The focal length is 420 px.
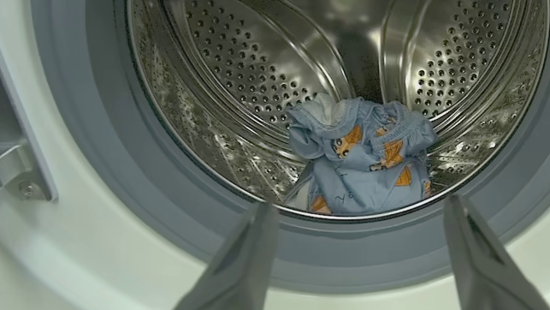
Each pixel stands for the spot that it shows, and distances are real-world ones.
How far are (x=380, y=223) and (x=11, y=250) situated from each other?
249 millimetres

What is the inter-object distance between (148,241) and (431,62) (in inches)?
15.50

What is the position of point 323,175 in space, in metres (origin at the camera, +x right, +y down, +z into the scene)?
(0.051, 0.022, 0.444)

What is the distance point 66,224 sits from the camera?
303mm

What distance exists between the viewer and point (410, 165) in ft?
1.35

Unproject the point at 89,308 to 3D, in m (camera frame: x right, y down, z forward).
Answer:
(-0.123, 0.105, 0.320)

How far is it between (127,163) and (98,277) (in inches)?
3.91

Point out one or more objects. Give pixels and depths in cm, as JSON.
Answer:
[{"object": "steel drum", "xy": [254, 33], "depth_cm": 53.2}]

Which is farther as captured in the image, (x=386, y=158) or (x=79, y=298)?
(x=386, y=158)

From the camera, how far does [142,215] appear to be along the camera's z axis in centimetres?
29.0

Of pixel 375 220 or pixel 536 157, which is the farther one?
pixel 375 220

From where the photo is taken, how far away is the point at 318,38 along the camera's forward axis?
1.781ft

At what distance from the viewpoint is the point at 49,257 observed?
0.31 metres

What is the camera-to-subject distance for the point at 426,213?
0.32 metres

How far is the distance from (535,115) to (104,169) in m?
0.27

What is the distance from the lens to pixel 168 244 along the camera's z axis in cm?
30.4

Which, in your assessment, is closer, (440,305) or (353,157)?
(440,305)

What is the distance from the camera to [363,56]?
53.9cm
